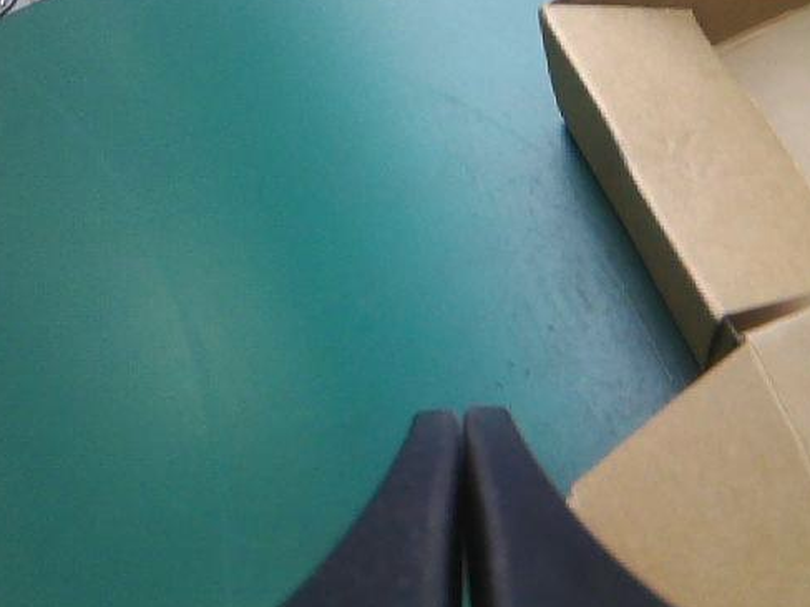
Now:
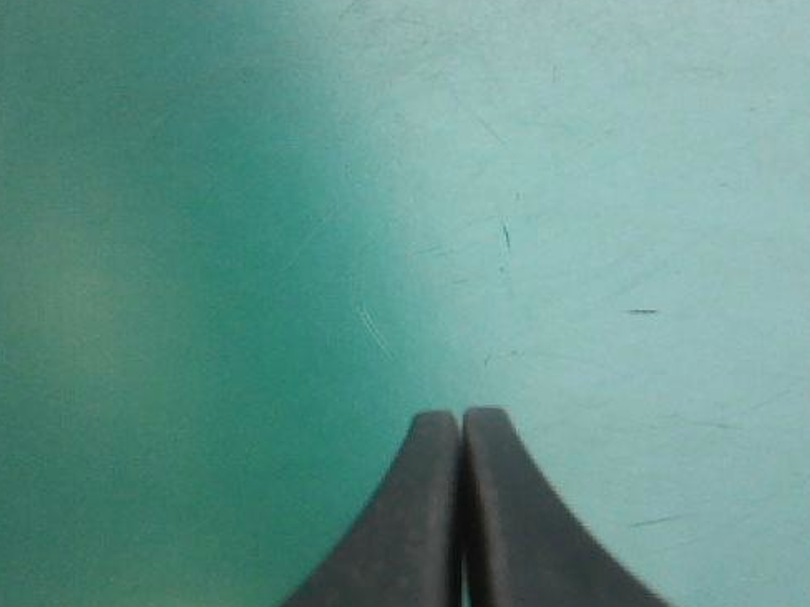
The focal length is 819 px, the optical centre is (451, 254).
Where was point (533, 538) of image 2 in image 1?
on the gripper
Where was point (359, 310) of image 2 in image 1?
out of view
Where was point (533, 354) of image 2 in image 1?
out of view
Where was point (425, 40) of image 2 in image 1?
hidden
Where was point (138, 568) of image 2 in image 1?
out of view
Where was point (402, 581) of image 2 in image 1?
on the gripper
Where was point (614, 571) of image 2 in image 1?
on the gripper
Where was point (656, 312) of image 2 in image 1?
out of view
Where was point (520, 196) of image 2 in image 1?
out of view
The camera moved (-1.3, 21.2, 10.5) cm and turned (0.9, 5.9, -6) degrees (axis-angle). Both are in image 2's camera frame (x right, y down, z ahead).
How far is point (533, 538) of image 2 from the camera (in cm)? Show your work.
In image 1: it moves with the camera, so can't triangulate
Estimated depth ≈ 8.2 cm
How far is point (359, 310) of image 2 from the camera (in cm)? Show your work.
In image 1: out of view, so can't triangulate
Estimated depth ≈ 27.8 cm
